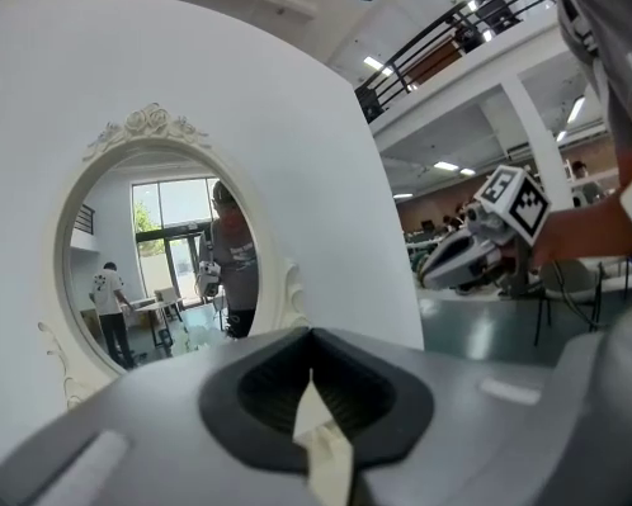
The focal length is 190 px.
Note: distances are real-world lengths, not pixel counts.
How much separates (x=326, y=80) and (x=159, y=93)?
2.491 feet

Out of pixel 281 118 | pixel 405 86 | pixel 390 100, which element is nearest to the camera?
pixel 281 118

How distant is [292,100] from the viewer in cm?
58.6

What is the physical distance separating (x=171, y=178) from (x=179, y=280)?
0.250 m

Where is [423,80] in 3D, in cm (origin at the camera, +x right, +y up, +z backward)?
(179.5, 272.7, -215.0)

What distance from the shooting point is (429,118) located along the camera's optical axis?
220.1 centimetres

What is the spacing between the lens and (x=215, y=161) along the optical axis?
0.383 m

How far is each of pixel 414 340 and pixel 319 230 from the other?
29.96 inches

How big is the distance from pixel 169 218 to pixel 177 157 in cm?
14.9

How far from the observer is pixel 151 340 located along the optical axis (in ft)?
1.124

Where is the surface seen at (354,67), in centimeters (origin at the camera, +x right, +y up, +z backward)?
(103.6, 452.8, -342.9)

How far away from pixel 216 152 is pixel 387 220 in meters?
0.720

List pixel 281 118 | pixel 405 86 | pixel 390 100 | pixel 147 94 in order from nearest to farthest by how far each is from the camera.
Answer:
pixel 147 94
pixel 281 118
pixel 405 86
pixel 390 100

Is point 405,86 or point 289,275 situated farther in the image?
point 405,86

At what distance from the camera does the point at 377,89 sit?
9.207ft

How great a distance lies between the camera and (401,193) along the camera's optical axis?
482.2 cm

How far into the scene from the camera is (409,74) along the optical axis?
220.0 cm

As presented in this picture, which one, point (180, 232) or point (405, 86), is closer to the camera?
point (180, 232)

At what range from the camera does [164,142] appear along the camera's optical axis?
0.316m

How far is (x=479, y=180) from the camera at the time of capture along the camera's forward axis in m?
4.304

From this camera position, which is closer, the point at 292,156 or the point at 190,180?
the point at 190,180

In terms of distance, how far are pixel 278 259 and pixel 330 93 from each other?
0.831 metres

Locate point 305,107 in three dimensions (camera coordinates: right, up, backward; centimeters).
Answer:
(-3.6, 56.6, -61.7)
